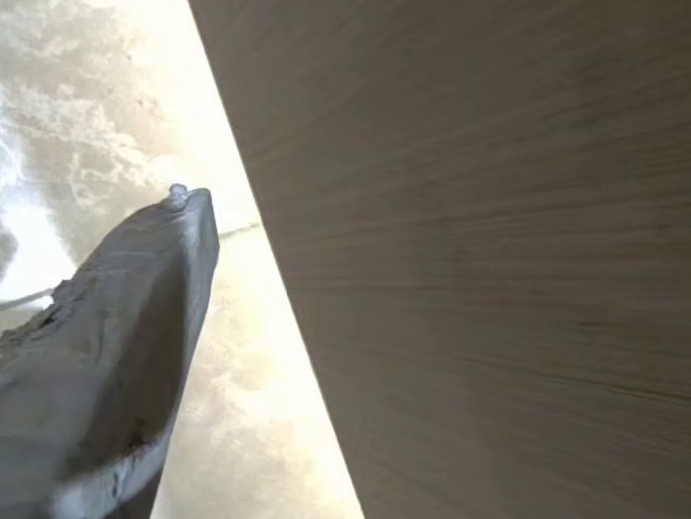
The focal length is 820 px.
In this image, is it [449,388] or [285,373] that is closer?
[449,388]

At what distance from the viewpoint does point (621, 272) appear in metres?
0.139

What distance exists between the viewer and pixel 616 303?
0.468 feet

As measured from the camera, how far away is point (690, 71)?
111mm

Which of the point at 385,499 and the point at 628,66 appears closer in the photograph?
the point at 628,66

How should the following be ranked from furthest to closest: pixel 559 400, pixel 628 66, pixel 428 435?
pixel 428 435
pixel 559 400
pixel 628 66

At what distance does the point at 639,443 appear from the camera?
0.496ft

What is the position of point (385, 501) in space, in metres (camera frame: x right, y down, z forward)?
(0.015, 0.089, 0.301)

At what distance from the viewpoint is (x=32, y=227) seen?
0.477 m

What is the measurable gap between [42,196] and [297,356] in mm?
171

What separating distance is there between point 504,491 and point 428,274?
6.0 centimetres

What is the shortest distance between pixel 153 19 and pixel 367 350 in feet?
1.027

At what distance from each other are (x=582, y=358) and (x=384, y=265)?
0.276ft

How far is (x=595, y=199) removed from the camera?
0.456 feet

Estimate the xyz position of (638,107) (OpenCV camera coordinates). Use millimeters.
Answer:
(45, -23, 122)

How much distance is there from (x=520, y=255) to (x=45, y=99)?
0.384 metres

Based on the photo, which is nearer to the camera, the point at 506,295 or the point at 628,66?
the point at 628,66

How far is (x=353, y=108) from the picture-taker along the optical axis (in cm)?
21.7

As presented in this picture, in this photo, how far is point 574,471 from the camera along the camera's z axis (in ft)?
0.578

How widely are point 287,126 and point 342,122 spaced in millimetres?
41

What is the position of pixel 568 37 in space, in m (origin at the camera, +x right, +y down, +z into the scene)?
(0.037, -0.036, 0.132)

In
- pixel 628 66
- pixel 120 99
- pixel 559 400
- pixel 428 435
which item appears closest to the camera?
pixel 628 66

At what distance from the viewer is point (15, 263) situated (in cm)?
47.3
